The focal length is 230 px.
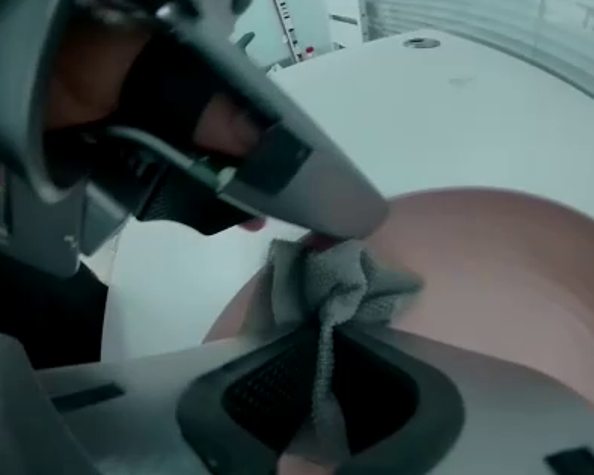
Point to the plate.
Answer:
[558,281]

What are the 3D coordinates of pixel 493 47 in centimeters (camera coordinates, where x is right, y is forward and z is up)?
(32.7, 21.7, 31.6)

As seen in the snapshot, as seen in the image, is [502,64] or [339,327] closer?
[339,327]

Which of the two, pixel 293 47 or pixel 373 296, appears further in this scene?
pixel 293 47

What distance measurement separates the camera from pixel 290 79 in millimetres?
323

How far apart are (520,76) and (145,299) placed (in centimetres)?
48.0

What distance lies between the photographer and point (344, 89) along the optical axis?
25.1 cm

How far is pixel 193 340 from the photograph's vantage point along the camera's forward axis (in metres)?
0.16

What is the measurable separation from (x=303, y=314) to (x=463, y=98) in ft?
0.84

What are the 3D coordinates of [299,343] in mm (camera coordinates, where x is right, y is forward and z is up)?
(0, 90, -43)

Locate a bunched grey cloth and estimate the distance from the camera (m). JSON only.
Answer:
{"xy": [329, 284], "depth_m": 0.112}

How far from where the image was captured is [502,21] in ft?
0.56

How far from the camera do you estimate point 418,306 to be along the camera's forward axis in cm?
11.1

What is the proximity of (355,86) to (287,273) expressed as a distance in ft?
0.85

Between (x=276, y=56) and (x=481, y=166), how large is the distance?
263.5 centimetres

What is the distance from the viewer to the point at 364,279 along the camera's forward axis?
0.365 feet

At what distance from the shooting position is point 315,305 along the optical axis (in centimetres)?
11.3

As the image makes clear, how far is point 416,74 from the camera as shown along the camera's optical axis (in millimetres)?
221

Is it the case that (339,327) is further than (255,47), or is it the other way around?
(255,47)
